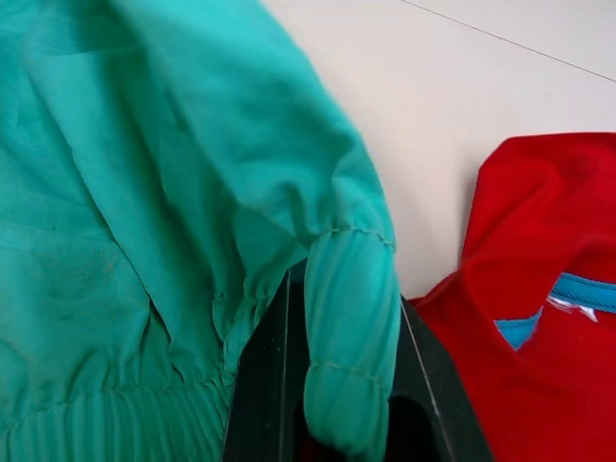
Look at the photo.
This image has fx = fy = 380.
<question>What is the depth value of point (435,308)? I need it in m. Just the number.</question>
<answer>0.134</answer>
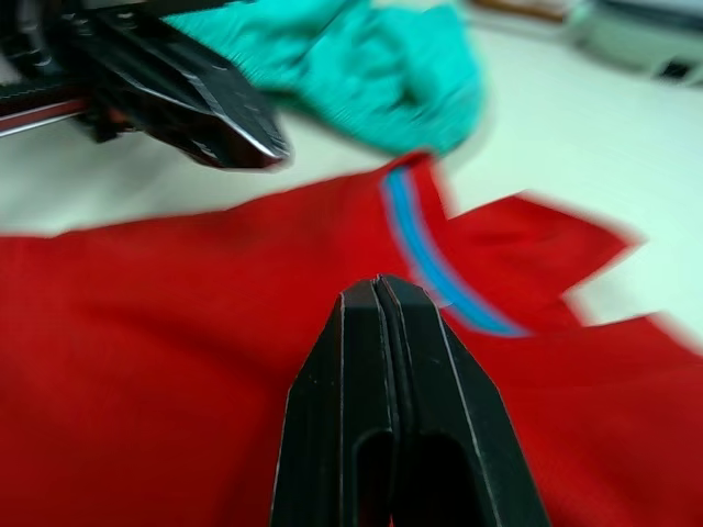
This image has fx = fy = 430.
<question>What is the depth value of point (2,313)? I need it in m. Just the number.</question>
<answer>0.129</answer>
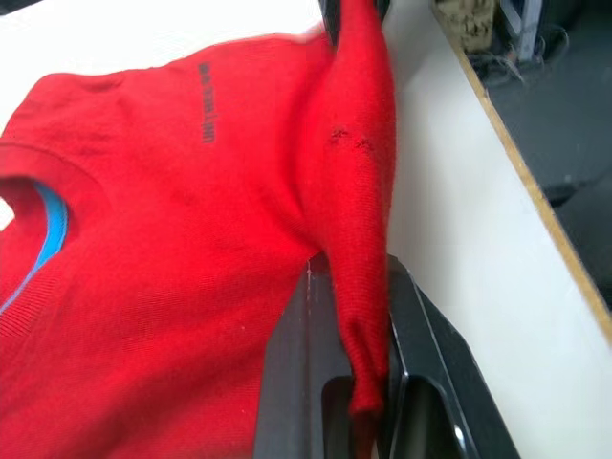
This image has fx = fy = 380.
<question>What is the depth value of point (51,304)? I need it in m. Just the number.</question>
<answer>0.117</answer>
